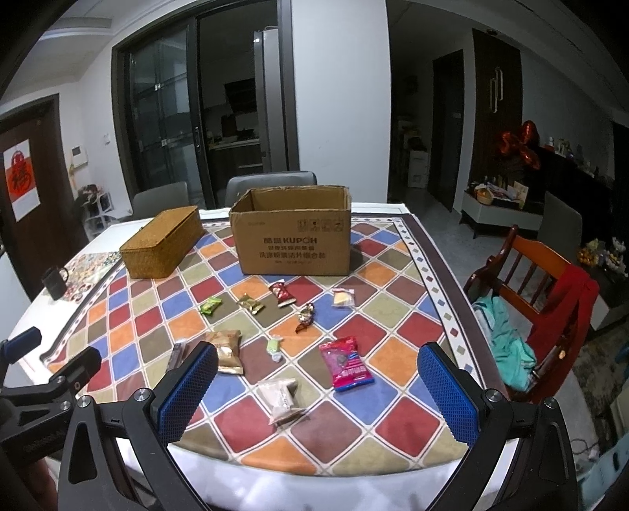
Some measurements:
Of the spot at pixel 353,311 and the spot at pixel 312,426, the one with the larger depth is the spot at pixel 353,311.
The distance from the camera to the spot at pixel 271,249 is 47.7cm.
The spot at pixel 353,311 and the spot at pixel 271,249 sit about 19.9cm from each other.
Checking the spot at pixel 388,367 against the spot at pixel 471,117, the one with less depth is the spot at pixel 388,367.
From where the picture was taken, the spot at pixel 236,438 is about 24.2cm away.
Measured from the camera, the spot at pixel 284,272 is 51.2cm away.
